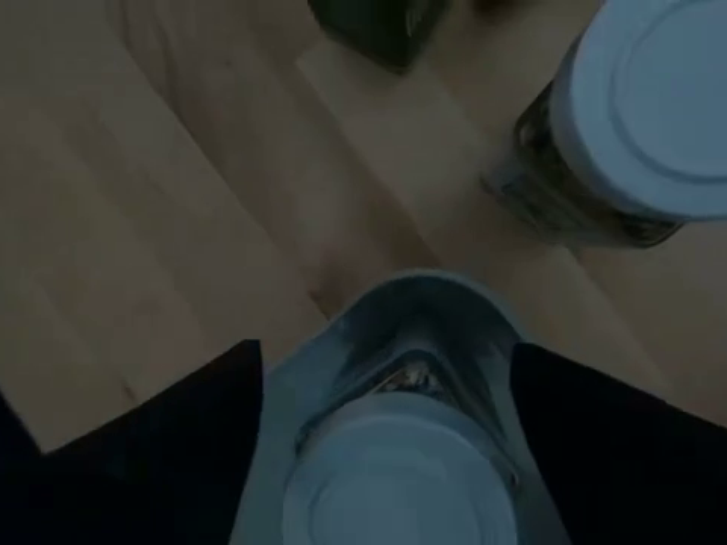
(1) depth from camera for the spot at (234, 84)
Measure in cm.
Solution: 20.3
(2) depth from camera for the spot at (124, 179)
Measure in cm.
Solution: 21.3
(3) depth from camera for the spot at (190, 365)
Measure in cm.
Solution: 21.4
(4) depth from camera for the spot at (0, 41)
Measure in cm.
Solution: 21.6
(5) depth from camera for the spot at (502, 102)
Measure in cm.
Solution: 18.9
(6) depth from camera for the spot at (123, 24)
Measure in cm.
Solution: 20.8
